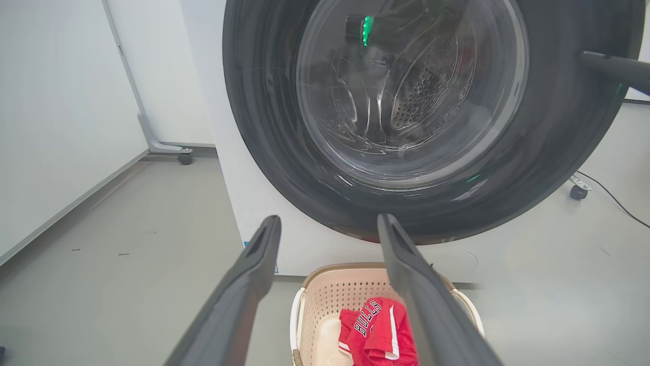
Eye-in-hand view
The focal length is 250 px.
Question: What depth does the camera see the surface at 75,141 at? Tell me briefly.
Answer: 26.1 inches.

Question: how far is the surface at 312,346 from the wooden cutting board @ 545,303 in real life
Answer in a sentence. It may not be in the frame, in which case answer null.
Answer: null

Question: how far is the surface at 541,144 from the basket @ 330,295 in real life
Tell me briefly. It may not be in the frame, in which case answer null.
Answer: ~15.9 inches

